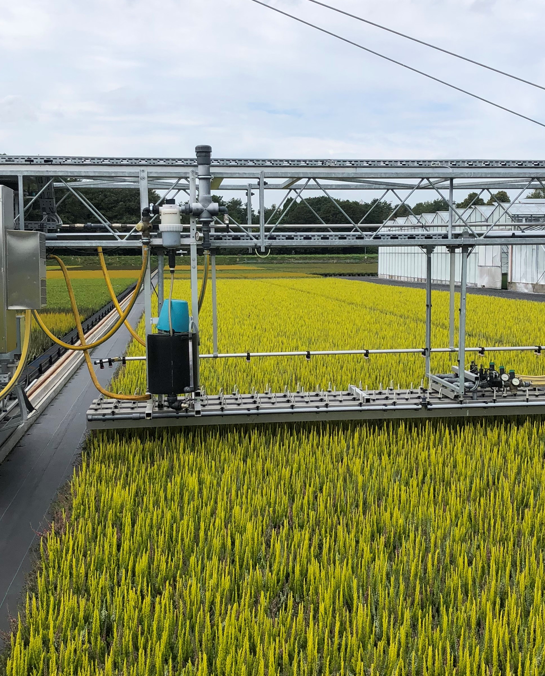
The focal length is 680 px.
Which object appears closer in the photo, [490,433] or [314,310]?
[490,433]

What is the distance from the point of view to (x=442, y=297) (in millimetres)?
25479

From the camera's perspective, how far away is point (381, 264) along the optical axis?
4429cm

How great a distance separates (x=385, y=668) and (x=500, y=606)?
96 cm

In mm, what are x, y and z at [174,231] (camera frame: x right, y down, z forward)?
(-960, -1067, 6758)

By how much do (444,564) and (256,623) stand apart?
1.32 meters

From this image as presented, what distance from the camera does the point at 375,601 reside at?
12.7ft

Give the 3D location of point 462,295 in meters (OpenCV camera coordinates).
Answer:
(2.13, -0.48, 7.50)

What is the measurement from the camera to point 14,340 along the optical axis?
21.7 feet

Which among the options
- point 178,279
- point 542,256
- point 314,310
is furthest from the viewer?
point 178,279

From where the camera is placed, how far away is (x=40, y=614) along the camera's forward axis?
3.82 meters

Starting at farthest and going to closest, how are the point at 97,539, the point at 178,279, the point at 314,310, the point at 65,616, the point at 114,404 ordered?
1. the point at 178,279
2. the point at 314,310
3. the point at 114,404
4. the point at 97,539
5. the point at 65,616

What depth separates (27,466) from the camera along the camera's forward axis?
7348 millimetres

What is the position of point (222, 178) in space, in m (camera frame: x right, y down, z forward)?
(-0.53, -1.72, 7.29)

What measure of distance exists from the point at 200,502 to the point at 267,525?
2.12 ft

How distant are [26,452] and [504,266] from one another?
29941 millimetres

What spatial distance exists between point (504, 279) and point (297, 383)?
88.0ft

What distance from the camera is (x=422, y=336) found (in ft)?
46.3

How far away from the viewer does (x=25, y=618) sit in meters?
4.05

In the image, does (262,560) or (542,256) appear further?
(542,256)

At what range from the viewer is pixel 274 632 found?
3587mm

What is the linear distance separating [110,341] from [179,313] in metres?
9.93

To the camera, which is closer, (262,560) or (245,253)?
(262,560)
